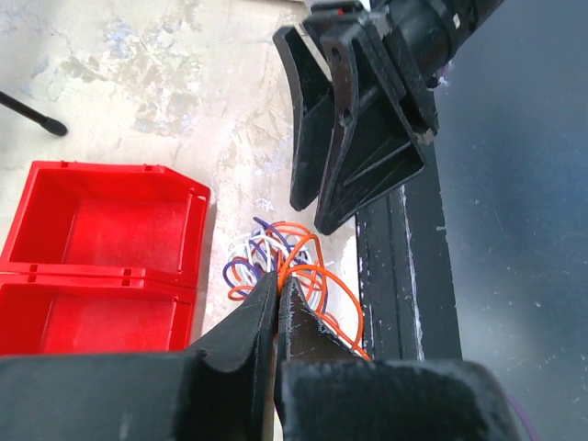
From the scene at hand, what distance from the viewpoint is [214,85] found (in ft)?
1.678

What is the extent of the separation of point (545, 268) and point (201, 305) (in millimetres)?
416

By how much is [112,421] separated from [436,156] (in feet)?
1.639

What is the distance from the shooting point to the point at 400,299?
417 millimetres

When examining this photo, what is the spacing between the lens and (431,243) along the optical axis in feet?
1.439

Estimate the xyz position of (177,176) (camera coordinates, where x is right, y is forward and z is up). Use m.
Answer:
(-0.133, 0.389, 0.051)

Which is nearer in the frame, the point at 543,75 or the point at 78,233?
the point at 78,233

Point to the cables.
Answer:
(299, 266)

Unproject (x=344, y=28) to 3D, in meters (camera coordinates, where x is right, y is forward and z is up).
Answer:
(0.022, 0.170, 0.093)

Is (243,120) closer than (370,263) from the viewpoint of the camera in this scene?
No

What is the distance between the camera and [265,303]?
107mm

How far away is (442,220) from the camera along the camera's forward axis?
450 millimetres

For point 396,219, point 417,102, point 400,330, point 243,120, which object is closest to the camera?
point 417,102

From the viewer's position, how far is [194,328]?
89 mm

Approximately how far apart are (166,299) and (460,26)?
1.184ft

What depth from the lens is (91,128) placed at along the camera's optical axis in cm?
47.9

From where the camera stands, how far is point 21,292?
352 millimetres

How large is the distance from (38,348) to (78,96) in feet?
1.093
